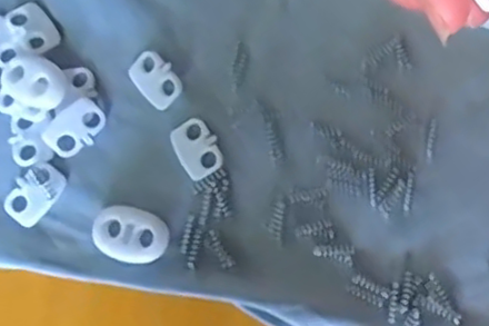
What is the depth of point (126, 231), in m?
0.210
